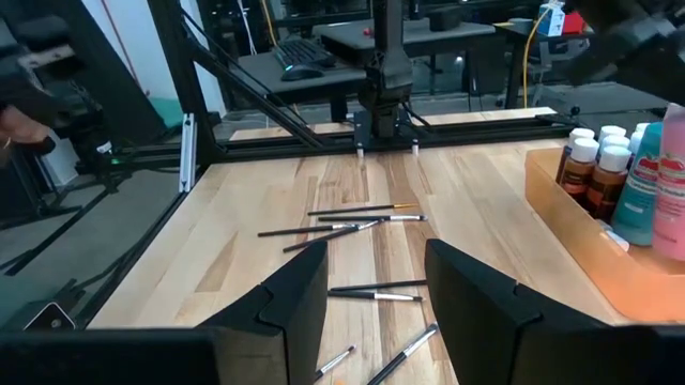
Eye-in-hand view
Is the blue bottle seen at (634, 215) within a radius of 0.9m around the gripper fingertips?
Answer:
Yes.
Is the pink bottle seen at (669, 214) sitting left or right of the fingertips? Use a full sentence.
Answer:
The pink bottle seen at (669, 214) is positioned to the gripper's right.
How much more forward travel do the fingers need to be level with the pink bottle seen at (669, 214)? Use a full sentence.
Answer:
Ignoring sideways offset, the pink bottle seen at (669, 214) is ahead of the fingertips along the tool axis by 20.6cm.
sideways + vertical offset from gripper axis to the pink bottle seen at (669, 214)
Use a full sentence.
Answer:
The alignment correction needed for the pink bottle seen at (669, 214) in the gripper frame is 29.6cm right and 8.1cm down.
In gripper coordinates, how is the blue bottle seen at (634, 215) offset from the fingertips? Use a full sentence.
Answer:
Measured from the fingertips in the end effector's frame, the blue bottle seen at (634, 215) lies 31.3cm right, 10.7cm down and 26.2cm forward.
